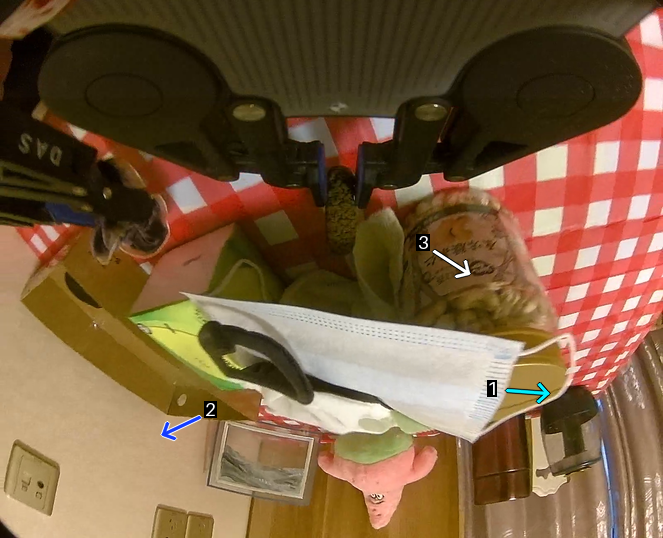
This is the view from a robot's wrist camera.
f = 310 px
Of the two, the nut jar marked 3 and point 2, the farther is point 2.
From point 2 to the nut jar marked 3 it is 58.7cm.
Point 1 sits 14.2cm from the camera.
